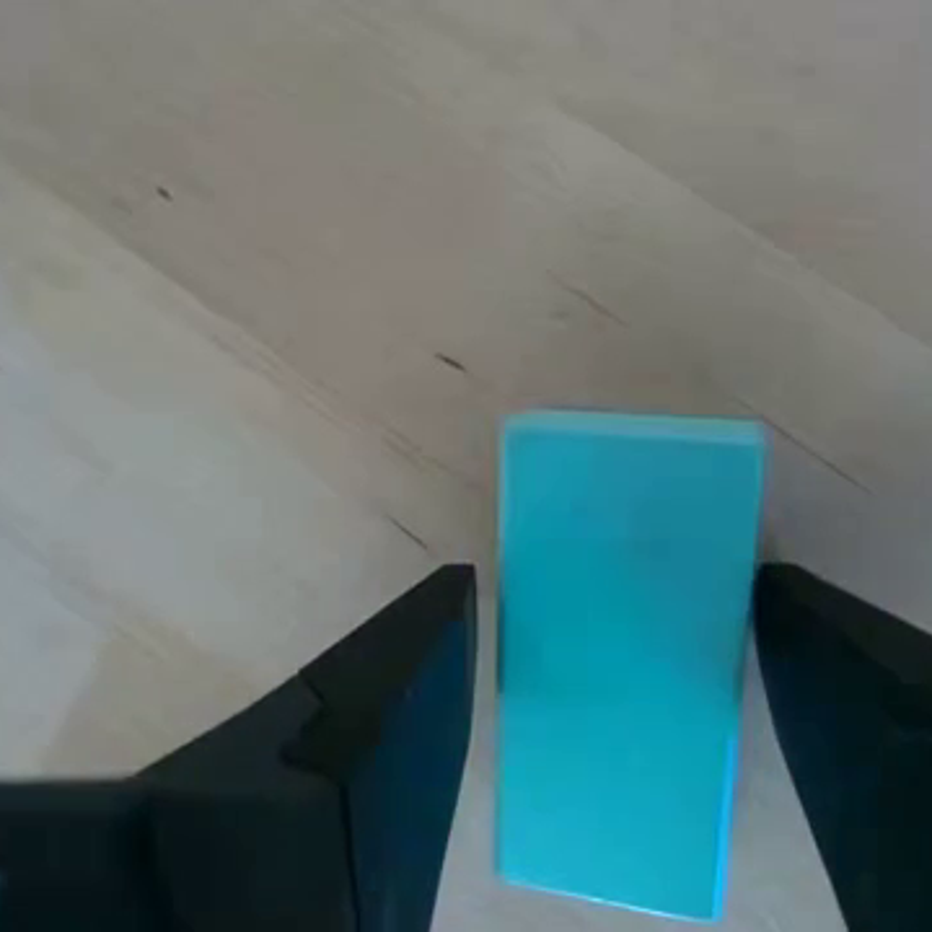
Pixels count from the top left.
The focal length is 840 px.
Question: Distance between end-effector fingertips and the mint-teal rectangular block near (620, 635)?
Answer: 0.013 meters

